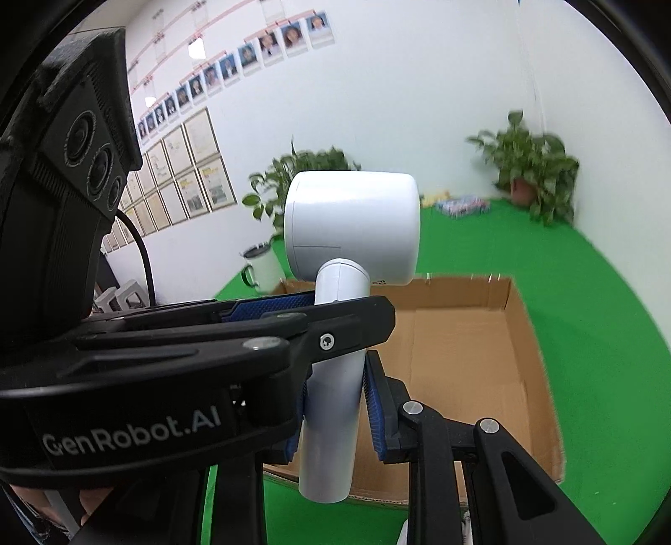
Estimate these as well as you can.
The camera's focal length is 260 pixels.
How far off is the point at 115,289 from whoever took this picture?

~2.501 m

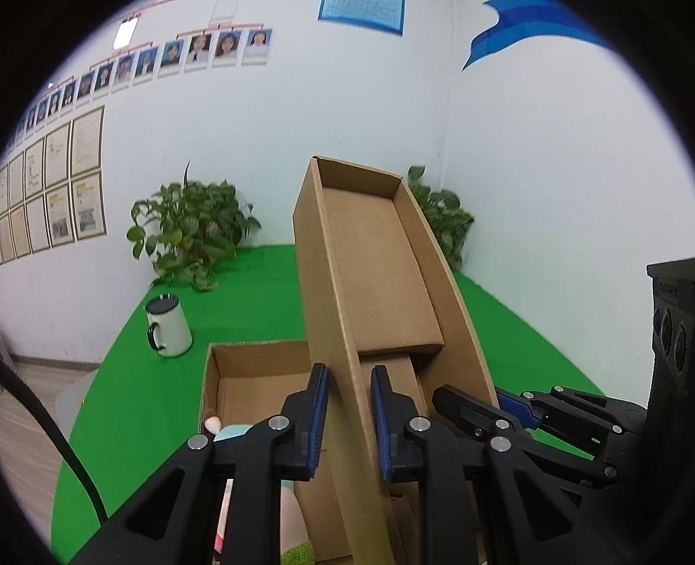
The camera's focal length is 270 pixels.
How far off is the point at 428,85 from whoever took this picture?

~0.985 m

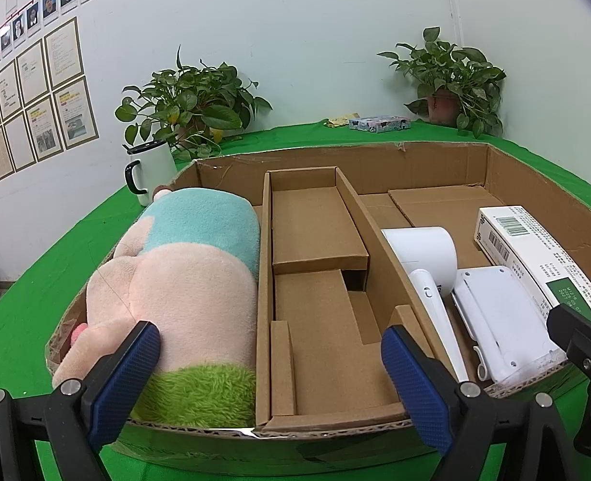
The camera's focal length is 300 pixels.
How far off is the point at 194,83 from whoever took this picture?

~0.855 m

